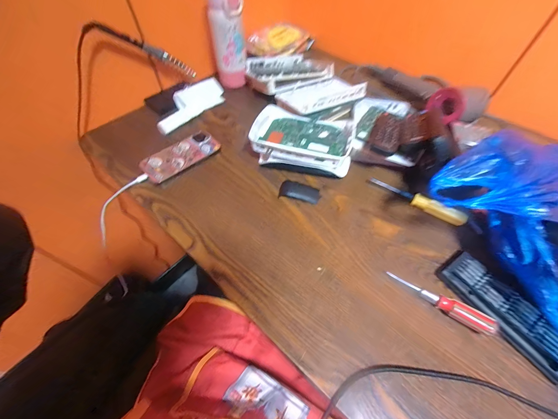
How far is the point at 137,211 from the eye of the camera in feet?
2.272

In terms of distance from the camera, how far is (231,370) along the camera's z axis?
0.398 meters

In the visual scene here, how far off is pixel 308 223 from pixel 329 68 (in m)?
0.403

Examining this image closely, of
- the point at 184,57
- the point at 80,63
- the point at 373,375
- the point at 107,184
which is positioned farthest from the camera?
the point at 184,57

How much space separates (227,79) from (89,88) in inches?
10.85

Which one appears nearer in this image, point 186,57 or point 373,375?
point 373,375

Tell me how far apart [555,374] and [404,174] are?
310mm

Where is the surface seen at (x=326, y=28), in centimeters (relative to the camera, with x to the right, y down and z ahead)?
(15.4, -58.8, 79.4)

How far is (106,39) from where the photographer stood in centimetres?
43.4

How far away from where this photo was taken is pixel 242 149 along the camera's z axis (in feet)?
1.634

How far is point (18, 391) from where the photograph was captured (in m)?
0.395

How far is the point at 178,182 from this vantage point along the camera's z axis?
1.497 ft

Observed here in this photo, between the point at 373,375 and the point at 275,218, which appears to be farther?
the point at 275,218

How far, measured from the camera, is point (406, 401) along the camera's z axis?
269 mm

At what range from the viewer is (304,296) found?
1.092 feet

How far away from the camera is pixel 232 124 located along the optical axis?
537 mm

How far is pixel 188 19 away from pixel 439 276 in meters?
0.776

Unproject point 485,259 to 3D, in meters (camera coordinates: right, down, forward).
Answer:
(0.301, 0.073, 0.355)

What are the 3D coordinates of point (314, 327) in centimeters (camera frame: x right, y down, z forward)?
(4.5, 15.0, 31.1)

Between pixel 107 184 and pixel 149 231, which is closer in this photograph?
pixel 107 184

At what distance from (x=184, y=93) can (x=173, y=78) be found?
42 mm

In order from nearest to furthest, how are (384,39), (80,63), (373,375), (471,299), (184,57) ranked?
(373,375)
(471,299)
(80,63)
(184,57)
(384,39)
